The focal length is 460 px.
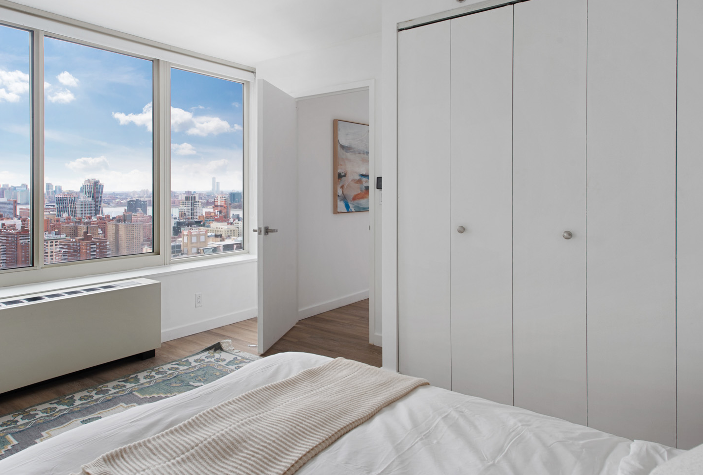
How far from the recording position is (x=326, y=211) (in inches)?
188

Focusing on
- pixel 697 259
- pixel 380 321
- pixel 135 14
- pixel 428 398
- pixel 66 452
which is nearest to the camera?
pixel 66 452

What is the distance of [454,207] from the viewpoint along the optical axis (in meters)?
2.77

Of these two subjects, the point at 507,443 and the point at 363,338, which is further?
the point at 363,338

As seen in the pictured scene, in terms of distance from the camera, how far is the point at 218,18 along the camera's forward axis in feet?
10.7

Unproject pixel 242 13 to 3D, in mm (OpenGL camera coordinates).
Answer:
(-784, 1603, -3208)

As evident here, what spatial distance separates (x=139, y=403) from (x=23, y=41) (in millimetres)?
2572

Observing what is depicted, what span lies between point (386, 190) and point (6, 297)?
245cm

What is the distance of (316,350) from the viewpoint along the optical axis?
3.64 m

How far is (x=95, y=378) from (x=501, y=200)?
8.96 feet

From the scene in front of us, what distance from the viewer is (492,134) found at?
2627mm

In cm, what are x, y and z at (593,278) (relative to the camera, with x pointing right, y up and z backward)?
(117, -20, -242)

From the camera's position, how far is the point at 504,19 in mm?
2569

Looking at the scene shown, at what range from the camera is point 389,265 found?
3018 millimetres

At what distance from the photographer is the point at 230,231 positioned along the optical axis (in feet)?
14.9

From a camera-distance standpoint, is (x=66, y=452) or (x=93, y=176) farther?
(x=93, y=176)

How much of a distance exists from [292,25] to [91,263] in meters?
2.40

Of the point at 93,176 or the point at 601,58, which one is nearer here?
the point at 601,58

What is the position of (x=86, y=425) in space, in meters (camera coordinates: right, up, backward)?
(-0.71, -0.50, -1.18)

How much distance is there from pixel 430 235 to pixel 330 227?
2112mm

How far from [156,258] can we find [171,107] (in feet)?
4.38

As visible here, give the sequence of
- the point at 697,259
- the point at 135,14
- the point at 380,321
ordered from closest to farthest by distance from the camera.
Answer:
the point at 697,259 → the point at 135,14 → the point at 380,321

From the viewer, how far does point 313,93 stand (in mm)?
4089
